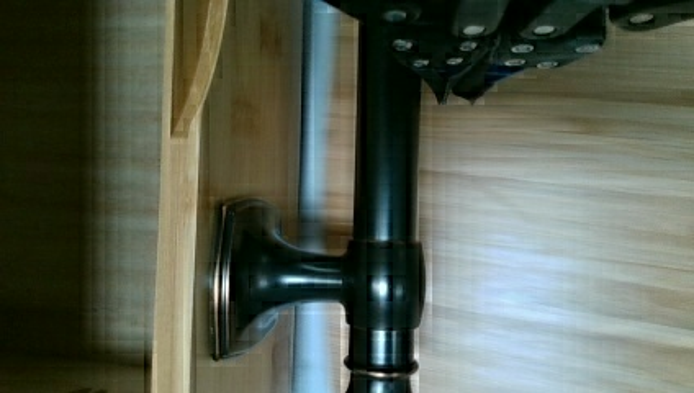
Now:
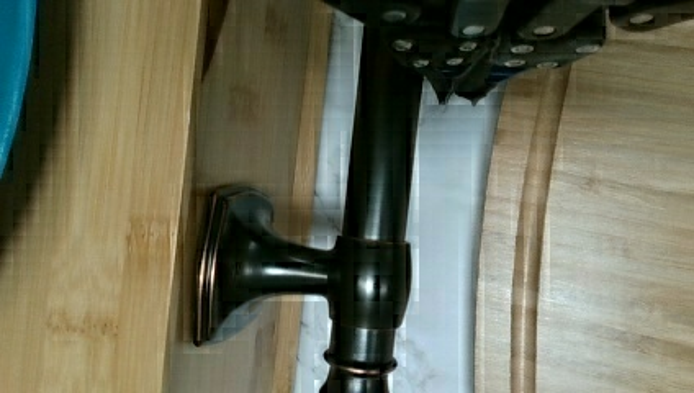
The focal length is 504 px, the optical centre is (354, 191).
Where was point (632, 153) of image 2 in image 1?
[447, 144]
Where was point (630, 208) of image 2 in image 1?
[449, 196]
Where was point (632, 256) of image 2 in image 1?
[454, 239]
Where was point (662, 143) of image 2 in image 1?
[472, 133]
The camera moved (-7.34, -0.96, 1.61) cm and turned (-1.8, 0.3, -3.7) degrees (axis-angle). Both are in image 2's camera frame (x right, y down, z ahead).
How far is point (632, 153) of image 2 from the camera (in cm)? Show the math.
In image 1: (447, 144)
Lens distortion: small
Without the rotation = (447, 144) rotated by (1.8, -0.3, 3.7) degrees = (448, 134)
Disparity in x = 448 − 632 = -184 px
Pixels from centre = 448 − 354 = 94 px
Depth = (focal length × move right − pixels from centre × move ahead) ÷ disparity = (504 × (-7.34) − 94 × 1.61) ÷ (-184) = (-3699.36 − 151.34) ÷ (-184) = -3850.7 ÷ (-184) = 20.9 cm
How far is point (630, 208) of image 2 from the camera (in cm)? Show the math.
In image 1: (449, 196)
Lens distortion: small
Without the rotation = (449, 196) rotated by (1.8, -0.3, 3.7) degrees = (446, 186)
Disparity in x = 446 − 630 = -184 px
Pixels from centre = 446 − 354 = 92 px
Depth = (focal length × move right − pixels from centre × move ahead) ÷ disparity = (504 × (-7.34) − 92 × 1.61) ÷ (-184) = (-3699.36 − 148.12) ÷ (-184) = -3847.48 ÷ (-184) = 20.9 cm
